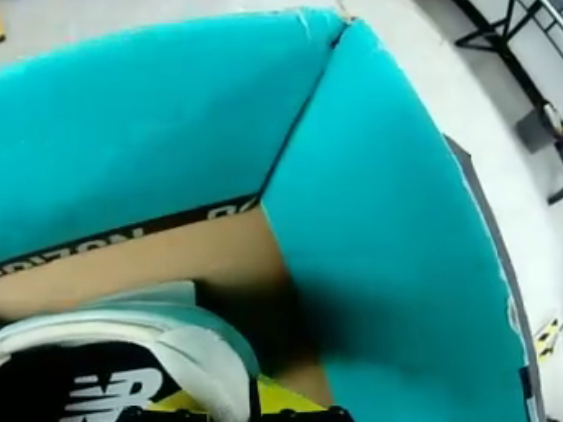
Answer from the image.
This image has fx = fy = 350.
> Depth reading at pixel (261, 122), in millimeters?
Roughly 139 millimeters.
> Please give distance of pixel (283, 53) from pixel (107, 109). Measure in millimeters.
Roughly 58 millimeters.
> Estimate the camera's range to pixel (309, 50). Measure in millimeters.
Roughly 108 millimeters.
> Pixel (283, 53) vs pixel (350, 355): is the first one nearer the camera? Answer yes or no.
Yes.
> Which is nearest the camera out of pixel (107, 109) and pixel (248, 96)?
Pixel (107, 109).
